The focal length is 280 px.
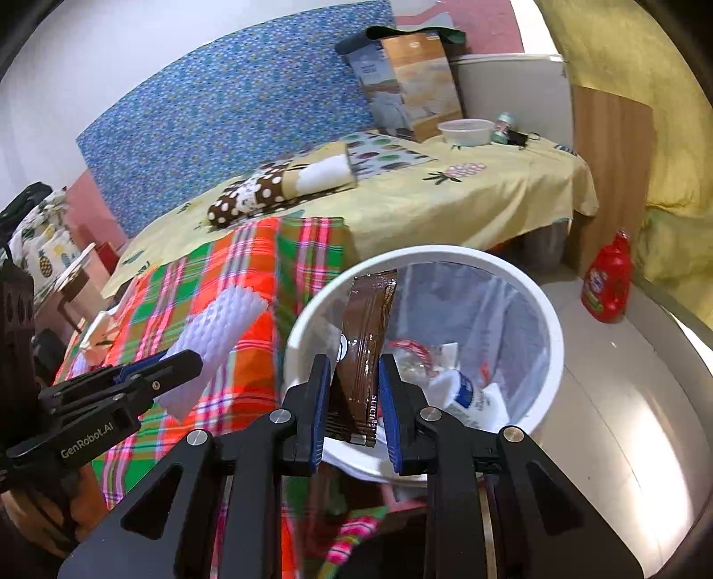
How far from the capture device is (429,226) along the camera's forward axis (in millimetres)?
585

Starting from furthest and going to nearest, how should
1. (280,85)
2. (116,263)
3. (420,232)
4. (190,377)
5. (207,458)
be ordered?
(116,263) > (280,85) > (420,232) > (190,377) > (207,458)

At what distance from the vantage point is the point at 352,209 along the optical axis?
61.7 centimetres

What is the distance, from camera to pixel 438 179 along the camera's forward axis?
636 mm

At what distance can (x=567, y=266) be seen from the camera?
2.658ft

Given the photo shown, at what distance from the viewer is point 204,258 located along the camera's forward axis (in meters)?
0.44

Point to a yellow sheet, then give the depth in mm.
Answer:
(468,196), 568 mm

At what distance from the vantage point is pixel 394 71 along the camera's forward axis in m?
0.79

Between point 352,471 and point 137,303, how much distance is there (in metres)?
0.49

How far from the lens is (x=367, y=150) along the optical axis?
104.5cm

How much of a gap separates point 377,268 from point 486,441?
0.25 meters

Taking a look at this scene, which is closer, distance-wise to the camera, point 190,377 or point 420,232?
point 190,377

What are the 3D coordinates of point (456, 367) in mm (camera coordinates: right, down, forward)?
(142, 93, 333)

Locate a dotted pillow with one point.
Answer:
(267, 191)

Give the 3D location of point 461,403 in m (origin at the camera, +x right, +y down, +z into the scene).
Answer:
(0.091, 0.087, 0.197)

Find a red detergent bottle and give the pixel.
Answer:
(608, 280)

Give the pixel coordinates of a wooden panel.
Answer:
(611, 169)

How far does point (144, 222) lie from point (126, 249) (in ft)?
0.75

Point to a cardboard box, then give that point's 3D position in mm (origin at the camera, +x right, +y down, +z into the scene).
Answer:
[405,84], at (227, -839, 836)

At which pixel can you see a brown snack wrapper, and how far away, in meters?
(366,338), 0.122 meters

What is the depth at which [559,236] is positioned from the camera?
705 millimetres

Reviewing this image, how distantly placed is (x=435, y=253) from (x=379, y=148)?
933 millimetres

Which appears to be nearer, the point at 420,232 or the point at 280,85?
the point at 420,232
